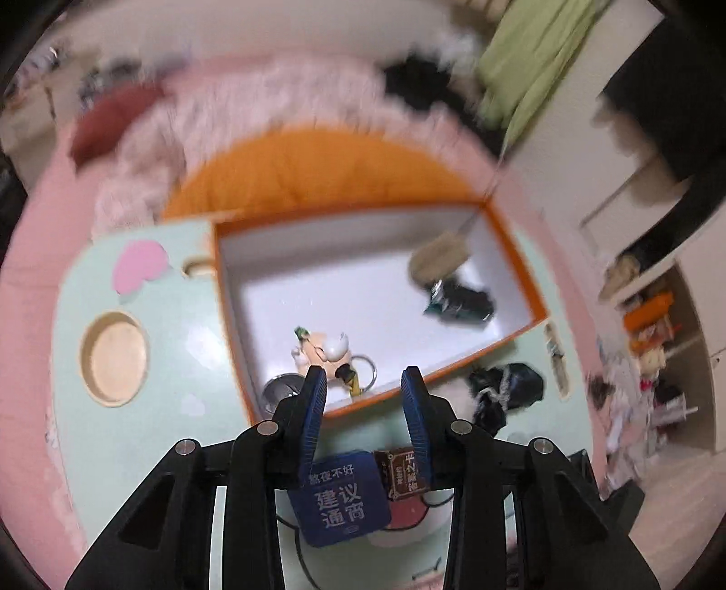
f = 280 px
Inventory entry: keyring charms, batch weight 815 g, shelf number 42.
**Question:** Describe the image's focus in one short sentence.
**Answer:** The image is rather soft, with the background looking blurry.

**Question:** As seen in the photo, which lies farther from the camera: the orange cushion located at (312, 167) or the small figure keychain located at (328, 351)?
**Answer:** In terms of distance to the camera, between the orange cushion located at (312, 167) and the small figure keychain located at (328, 351) the larger belongs to the orange cushion.

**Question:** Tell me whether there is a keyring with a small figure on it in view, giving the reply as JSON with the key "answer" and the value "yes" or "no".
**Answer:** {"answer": "yes"}

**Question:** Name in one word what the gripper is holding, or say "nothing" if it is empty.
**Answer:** Nothing

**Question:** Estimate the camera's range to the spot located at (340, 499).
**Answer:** The distance from the camera to the spot located at (340, 499) comes out to 0.16 meters.

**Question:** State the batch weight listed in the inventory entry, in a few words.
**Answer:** 815 g

